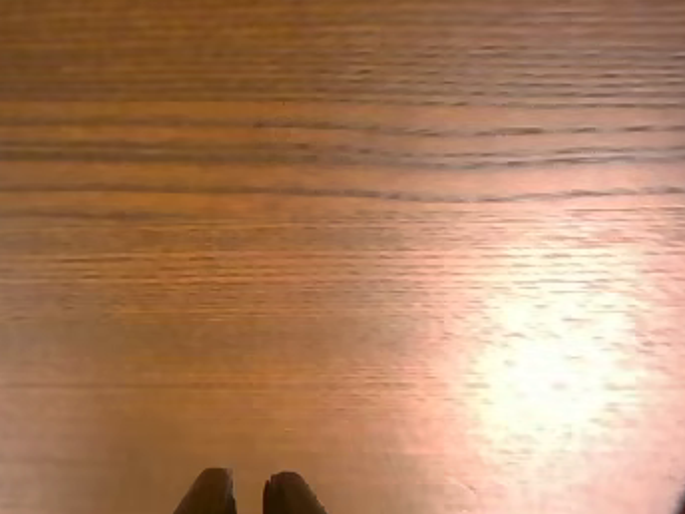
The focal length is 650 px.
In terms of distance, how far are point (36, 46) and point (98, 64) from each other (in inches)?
0.68

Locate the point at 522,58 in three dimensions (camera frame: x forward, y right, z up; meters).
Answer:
(0.181, 0.047, 0.053)

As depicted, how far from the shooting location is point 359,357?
22.6cm

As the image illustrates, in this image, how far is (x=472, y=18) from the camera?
175mm

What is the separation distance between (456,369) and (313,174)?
89mm

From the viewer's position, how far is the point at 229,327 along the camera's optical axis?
216mm

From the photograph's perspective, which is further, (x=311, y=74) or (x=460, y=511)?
(x=460, y=511)

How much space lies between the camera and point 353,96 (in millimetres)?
182

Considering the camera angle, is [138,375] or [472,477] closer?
[138,375]

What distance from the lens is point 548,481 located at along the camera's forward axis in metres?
0.26

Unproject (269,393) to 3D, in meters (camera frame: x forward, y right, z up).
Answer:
(0.231, -0.027, -0.049)

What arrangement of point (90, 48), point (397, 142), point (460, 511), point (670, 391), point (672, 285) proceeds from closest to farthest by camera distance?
point (90, 48)
point (397, 142)
point (672, 285)
point (670, 391)
point (460, 511)

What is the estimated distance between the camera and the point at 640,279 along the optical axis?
21.8 centimetres

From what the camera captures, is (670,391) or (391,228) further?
(670,391)

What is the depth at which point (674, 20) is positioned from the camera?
0.590ft

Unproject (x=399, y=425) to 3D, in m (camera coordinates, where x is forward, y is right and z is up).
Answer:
(0.243, 0.020, -0.062)

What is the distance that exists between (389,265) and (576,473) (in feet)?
0.40

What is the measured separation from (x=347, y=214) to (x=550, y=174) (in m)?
0.06

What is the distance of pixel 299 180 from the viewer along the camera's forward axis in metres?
0.19

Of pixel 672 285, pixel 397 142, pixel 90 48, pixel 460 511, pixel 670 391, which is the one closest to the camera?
pixel 90 48

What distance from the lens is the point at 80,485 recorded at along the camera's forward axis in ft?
0.82

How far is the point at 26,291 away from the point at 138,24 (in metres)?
0.10
